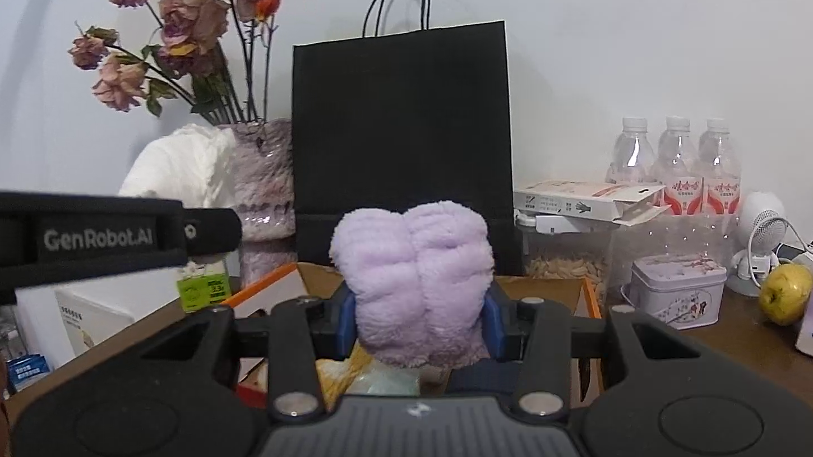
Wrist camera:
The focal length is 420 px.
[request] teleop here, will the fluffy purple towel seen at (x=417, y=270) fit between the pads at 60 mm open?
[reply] yes
